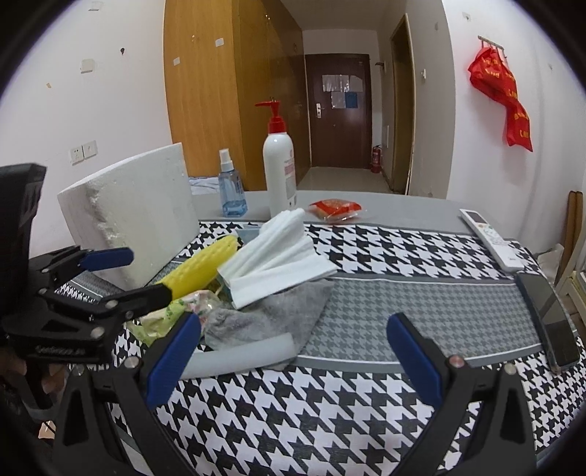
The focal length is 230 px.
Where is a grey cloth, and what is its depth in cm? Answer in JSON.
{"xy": [278, 319], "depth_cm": 18.7}
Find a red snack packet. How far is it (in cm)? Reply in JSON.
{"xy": [335, 209], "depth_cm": 35.1}
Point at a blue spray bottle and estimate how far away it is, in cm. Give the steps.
Position in the image: (231, 190)
Edges: (218, 185), (241, 181)
Apparent size = √((241 - 218)² + (185 - 181)²) = 23 px
Real size ≈ 4.2 cm
Distance = focal length · real size / apparent size = 230 · 4.2 / 23 = 42.0 cm
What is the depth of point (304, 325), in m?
0.179
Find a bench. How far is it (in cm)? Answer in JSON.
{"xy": [366, 410], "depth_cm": 12.5}
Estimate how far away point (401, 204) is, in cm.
41.1
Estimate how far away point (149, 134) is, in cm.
112.8
